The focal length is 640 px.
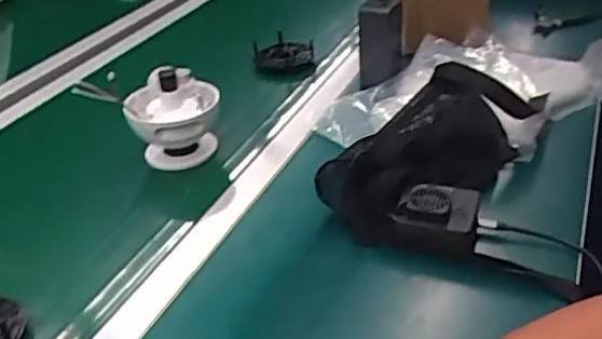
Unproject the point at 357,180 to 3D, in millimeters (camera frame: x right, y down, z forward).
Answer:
(59, 12, 662)

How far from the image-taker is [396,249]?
0.634 meters

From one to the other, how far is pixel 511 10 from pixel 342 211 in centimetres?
66.9

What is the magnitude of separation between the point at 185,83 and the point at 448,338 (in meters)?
0.431

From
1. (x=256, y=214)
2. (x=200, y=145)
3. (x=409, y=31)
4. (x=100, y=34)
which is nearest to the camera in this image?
(x=256, y=214)

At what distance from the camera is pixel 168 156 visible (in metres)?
0.797

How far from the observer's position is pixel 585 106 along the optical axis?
33.90 inches

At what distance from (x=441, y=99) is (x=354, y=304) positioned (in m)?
0.275

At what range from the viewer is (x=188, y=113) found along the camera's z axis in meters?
0.800

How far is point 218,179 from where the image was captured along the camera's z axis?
85.3 cm

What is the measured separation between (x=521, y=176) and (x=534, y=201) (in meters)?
0.033

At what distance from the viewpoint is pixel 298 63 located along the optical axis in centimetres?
105.0

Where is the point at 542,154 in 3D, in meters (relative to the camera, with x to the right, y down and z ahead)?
(0.295, -0.018, 0.784)

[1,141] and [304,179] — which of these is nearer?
[304,179]

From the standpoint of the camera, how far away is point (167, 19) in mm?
1273

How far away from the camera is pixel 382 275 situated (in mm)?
632

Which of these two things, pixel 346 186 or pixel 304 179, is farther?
pixel 304 179

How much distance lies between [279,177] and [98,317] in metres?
0.280

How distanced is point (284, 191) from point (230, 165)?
135mm

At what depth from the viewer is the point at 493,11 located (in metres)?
1.096

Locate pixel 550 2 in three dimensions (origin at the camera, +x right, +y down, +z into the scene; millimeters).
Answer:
(470, -314, 1205)

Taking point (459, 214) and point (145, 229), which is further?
point (145, 229)

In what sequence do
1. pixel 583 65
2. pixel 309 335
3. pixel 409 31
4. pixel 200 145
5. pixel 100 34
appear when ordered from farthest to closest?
pixel 100 34 → pixel 409 31 → pixel 583 65 → pixel 200 145 → pixel 309 335
